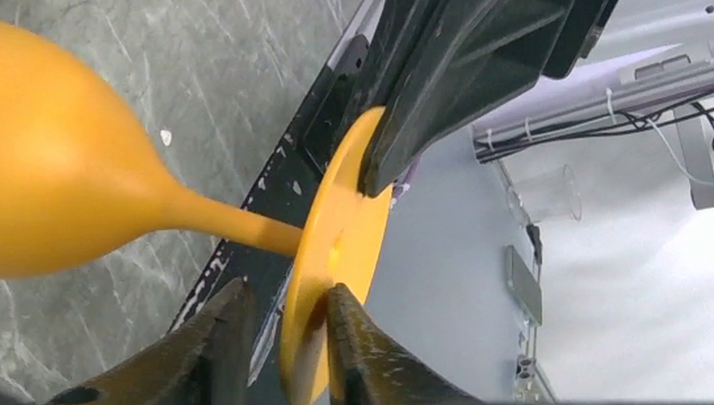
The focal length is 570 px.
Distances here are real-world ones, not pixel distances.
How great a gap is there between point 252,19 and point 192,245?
0.680 feet

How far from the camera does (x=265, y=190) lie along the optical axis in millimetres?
421

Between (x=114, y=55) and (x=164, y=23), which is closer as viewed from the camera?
(x=114, y=55)

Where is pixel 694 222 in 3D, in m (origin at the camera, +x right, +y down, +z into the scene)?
(0.650, 0.041, 1.142)

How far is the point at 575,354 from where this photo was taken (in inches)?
59.80

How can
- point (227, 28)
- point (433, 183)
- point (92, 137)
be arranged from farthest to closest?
point (433, 183), point (227, 28), point (92, 137)

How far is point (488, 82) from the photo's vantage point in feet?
0.57

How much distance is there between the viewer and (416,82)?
136mm

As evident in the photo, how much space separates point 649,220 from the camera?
115.4 centimetres

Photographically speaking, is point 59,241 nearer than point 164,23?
Yes

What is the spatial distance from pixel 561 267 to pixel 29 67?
1.29 metres

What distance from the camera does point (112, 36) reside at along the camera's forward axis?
333mm

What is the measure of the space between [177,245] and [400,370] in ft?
0.91

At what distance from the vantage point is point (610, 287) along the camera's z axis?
1315mm

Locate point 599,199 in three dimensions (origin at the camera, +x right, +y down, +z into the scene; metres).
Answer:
(0.463, -0.005, 1.128)

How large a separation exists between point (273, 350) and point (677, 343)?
1342 millimetres

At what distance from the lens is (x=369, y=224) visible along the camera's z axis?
0.16m

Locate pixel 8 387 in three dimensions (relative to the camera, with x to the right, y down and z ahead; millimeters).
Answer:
(-156, 82, 237)

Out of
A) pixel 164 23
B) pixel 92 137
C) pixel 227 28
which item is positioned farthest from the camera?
pixel 227 28

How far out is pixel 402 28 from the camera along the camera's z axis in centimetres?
13.7

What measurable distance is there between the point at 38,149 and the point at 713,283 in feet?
4.63

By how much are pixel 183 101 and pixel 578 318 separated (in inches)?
50.52

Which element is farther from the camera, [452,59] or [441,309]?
[441,309]
